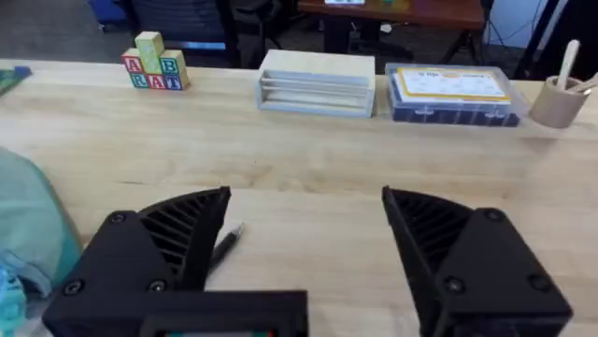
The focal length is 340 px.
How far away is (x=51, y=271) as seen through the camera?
0.979ft

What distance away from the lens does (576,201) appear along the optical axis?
0.408 metres

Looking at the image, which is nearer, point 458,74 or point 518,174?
point 518,174

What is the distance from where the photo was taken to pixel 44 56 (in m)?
2.326

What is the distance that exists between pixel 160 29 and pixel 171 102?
1.033 metres

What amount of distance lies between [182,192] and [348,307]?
0.766 ft

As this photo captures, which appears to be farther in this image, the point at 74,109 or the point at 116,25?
the point at 116,25

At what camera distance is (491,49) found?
8.173ft

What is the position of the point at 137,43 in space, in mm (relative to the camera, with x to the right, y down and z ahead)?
(-262, -189, 542)

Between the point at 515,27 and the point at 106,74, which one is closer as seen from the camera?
the point at 106,74

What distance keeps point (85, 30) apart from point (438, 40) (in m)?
2.744

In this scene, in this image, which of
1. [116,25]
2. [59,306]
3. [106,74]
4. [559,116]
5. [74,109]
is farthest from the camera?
[116,25]

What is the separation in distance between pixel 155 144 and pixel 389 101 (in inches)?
14.53

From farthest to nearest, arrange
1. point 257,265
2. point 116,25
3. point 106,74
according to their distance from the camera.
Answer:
point 116,25 > point 106,74 > point 257,265

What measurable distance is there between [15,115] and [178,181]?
0.325 metres

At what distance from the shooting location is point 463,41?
2.255 m

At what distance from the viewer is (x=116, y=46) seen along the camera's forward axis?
8.066 feet

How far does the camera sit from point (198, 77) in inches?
24.95

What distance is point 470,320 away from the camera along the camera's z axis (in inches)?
3.91

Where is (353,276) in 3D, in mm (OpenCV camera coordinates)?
(49, 111, 333)

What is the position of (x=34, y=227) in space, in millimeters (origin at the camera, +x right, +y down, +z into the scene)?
(-238, 57, 302)

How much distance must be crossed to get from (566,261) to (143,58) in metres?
0.630

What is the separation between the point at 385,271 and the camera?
0.337m
